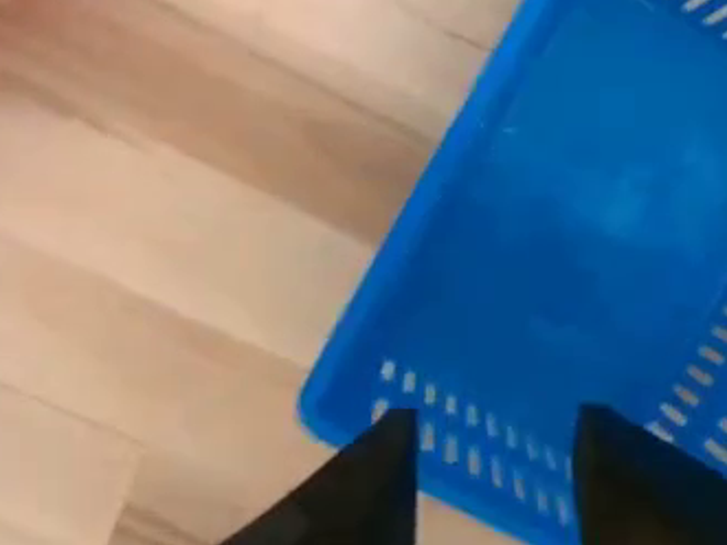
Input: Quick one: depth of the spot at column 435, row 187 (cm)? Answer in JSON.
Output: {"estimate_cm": 15.7}
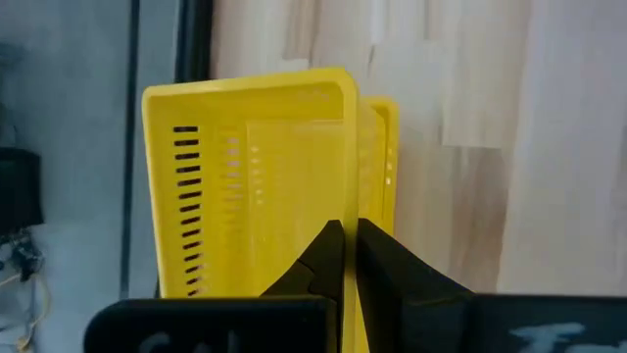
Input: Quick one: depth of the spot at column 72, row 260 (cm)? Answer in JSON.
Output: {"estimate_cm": 199.0}
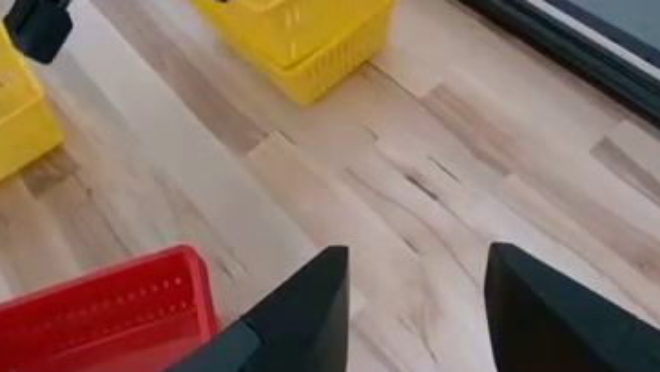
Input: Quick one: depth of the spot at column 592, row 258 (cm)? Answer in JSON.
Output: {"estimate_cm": 35.9}
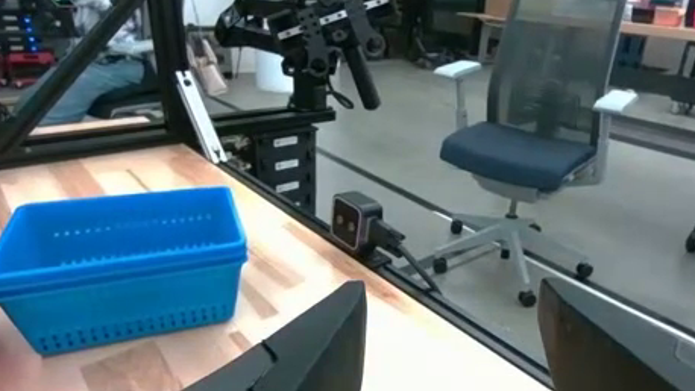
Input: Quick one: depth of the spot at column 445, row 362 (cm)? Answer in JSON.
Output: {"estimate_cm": 34.1}
